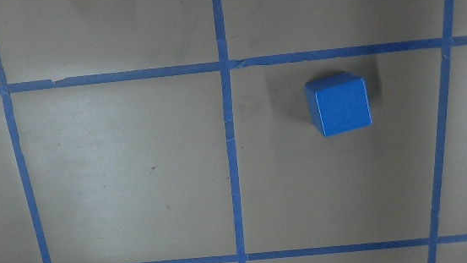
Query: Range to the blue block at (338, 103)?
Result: Around 38.3 centimeters
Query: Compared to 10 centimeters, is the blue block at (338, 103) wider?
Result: No
